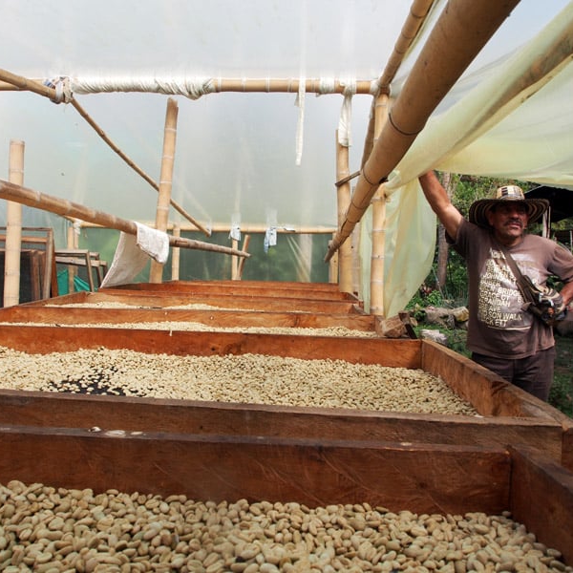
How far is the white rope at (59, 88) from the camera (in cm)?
478.1
